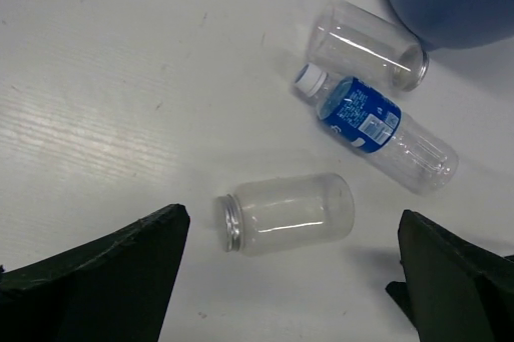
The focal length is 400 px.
Input: Guess how far the bottle at x=391, y=140 is from the lens.
(A) 42cm (B) 71cm (C) 15cm (D) 25cm
Output: (A) 42cm
Input: On which side, left or right, of the fingers is the bottle at x=391, y=140?
(A) left (B) right
Output: (B) right
